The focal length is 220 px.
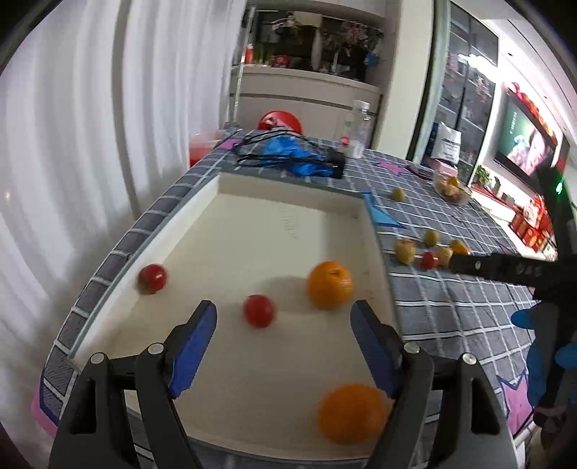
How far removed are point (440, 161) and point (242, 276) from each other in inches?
77.94

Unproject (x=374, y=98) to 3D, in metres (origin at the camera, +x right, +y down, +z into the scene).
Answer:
(0.681, -1.103, 1.278)

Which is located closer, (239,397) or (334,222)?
(239,397)

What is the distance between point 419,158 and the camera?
56.04 inches

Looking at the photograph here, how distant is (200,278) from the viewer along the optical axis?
18.6 cm

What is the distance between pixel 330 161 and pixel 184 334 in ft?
1.27

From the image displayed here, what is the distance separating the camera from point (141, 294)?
0.16 m

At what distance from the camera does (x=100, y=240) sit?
46.2 cm

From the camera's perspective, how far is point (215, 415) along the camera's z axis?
10.3 centimetres

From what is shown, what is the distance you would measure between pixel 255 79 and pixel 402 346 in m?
1.72

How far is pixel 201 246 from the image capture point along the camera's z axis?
0.713 ft

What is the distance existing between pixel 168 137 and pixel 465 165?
264.3 centimetres

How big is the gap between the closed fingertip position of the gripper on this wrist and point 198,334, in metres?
0.06

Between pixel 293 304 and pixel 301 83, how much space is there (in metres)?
1.63

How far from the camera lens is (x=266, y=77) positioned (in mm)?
1239

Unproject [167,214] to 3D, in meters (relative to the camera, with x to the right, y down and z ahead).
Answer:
(-0.145, -0.040, 0.249)

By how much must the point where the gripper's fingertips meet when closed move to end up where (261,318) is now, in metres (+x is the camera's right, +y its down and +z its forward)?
(-0.014, 0.014, 0.016)

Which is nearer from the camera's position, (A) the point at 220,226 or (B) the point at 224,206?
(A) the point at 220,226

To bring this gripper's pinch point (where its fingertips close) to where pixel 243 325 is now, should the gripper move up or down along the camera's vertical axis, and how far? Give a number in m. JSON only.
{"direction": "down", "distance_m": 0.025}

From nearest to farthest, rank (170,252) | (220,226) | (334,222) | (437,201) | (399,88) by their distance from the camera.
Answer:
(170,252) → (220,226) → (334,222) → (437,201) → (399,88)

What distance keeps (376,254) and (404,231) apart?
0.12m

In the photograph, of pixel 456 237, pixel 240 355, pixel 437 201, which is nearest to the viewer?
pixel 240 355

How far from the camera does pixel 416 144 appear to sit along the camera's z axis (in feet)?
4.42

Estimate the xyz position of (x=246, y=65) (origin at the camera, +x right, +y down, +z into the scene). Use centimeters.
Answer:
(-26.0, -129.9, 118.3)

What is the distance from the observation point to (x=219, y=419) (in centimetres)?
10.1

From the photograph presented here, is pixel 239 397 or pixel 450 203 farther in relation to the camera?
pixel 450 203

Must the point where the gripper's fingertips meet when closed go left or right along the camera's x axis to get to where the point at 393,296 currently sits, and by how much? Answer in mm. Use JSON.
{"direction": "right", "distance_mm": 87}
